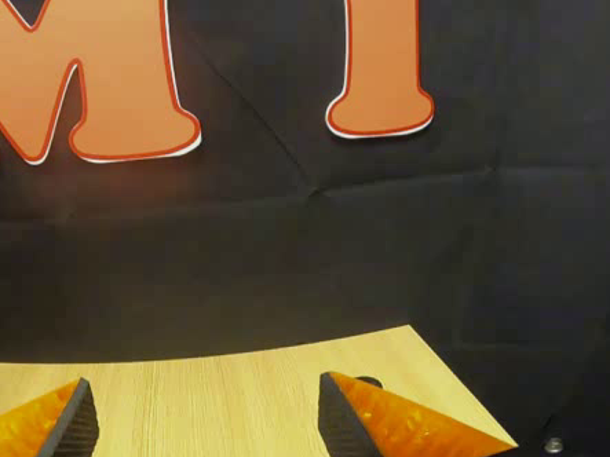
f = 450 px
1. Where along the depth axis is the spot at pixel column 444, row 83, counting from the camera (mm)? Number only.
561
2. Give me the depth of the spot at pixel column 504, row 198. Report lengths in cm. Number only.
68.6
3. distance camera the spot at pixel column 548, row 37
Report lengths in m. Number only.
0.584
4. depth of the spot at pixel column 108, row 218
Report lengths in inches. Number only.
20.2
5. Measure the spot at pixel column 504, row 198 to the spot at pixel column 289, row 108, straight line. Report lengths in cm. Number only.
40.5
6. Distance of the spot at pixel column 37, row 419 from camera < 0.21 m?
yep
